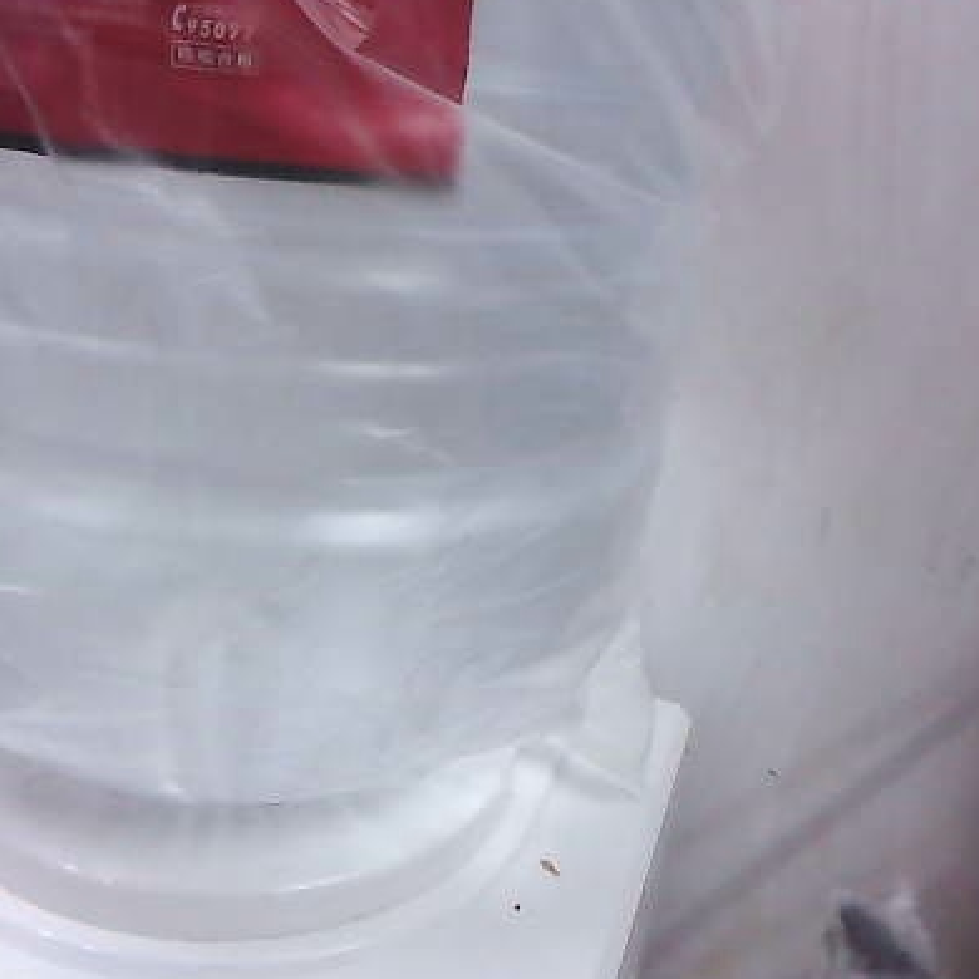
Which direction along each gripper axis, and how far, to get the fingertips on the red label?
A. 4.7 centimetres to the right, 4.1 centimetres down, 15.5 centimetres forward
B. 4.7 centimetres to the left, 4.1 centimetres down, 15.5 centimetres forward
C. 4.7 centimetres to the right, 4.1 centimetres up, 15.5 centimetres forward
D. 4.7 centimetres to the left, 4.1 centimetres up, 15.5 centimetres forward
D. 4.7 centimetres to the left, 4.1 centimetres up, 15.5 centimetres forward
